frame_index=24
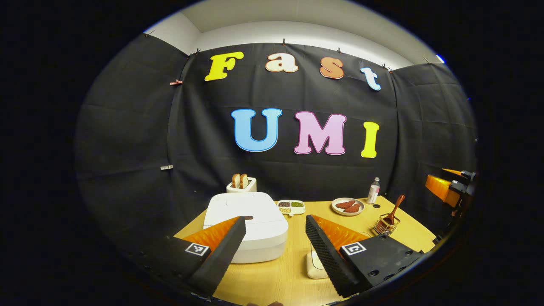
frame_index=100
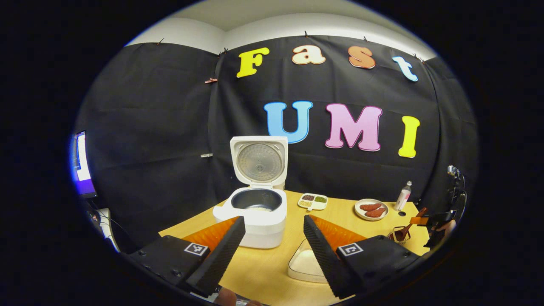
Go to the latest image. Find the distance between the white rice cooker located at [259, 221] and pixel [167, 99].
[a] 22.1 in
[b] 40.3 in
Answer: [b] 40.3 in
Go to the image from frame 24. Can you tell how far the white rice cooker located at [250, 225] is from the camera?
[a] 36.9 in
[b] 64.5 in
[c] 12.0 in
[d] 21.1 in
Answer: [c] 12.0 in
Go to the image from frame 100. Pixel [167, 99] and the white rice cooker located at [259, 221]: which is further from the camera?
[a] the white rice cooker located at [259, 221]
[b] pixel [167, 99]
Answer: [b] pixel [167, 99]
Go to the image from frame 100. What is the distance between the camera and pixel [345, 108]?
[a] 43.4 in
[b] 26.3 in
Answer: [b] 26.3 in
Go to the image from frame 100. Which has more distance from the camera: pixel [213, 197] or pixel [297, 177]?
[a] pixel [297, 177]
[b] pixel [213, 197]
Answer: [b] pixel [213, 197]
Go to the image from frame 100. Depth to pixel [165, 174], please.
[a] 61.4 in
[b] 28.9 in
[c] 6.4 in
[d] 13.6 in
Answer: [b] 28.9 in
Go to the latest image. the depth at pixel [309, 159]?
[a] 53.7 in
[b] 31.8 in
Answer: [b] 31.8 in
